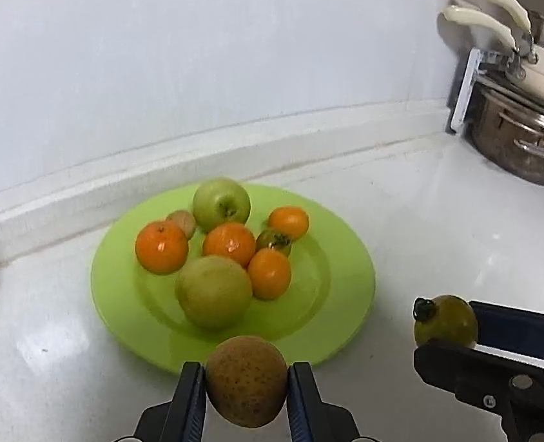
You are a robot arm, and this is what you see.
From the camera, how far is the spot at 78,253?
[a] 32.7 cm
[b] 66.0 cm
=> a
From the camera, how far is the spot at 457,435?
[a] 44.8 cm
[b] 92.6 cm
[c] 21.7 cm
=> c
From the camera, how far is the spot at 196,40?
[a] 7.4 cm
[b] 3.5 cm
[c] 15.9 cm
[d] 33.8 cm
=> d
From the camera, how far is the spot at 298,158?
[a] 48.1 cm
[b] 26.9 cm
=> a
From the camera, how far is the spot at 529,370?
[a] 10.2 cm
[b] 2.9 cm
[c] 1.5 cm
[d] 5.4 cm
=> a
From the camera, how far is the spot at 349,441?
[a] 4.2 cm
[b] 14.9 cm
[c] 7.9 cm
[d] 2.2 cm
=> c
